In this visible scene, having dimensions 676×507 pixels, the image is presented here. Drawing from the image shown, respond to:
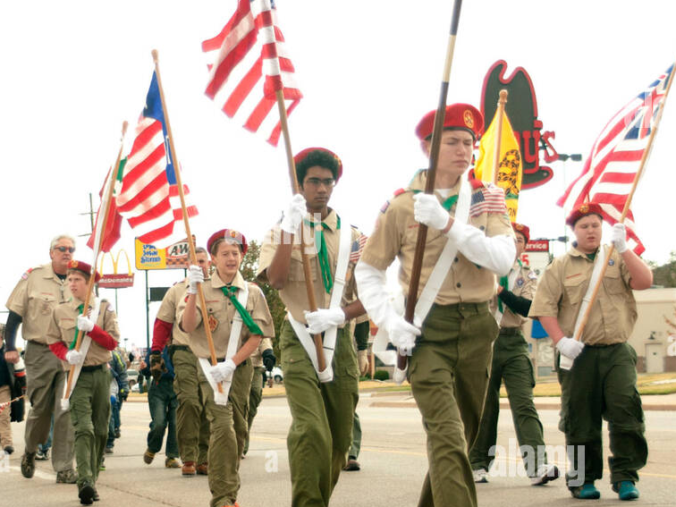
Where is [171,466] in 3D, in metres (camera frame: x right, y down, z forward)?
(-1.80, 2.30, 12.48)

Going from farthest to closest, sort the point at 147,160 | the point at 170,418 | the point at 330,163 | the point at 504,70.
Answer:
the point at 504,70 > the point at 170,418 > the point at 147,160 > the point at 330,163

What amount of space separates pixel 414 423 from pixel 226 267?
12.7m

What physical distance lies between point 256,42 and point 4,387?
403 inches

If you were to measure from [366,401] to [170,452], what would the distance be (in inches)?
966

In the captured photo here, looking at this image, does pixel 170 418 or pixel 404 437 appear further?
pixel 404 437

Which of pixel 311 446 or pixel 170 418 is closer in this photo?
pixel 311 446

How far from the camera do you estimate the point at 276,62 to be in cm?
654

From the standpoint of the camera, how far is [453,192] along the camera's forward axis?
5485 millimetres

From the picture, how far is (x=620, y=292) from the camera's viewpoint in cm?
849

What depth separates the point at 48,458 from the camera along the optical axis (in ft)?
46.1

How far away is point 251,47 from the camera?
23.1 ft

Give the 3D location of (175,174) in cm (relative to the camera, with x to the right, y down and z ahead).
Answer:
(-123, -60, 880)

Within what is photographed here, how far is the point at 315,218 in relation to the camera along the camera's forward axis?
21.7 feet

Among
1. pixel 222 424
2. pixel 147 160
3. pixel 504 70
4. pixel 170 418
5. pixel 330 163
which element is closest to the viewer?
pixel 330 163

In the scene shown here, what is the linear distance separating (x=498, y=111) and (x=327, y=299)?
4079 millimetres

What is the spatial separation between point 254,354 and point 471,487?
164 inches

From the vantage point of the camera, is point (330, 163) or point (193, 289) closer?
point (330, 163)

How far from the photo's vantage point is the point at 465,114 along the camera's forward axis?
5455mm

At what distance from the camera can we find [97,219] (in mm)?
10270

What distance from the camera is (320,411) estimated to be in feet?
20.5

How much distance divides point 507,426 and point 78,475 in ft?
35.6

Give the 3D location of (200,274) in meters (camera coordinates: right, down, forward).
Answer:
(-0.99, 0.15, 8.35)
